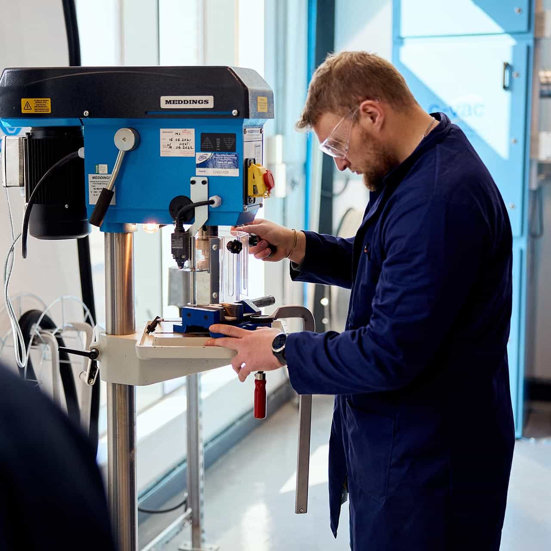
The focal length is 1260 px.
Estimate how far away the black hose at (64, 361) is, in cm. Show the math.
Endpoints: (29, 310), (78, 421)
Real span ≈ 30.8 cm
Span in pixels = √((78 - 29)² + (421 - 310)²) = 121 px
Depth = focal length · real span / span in pixels = 1260 · 30.8 / 121 = 320.7 cm
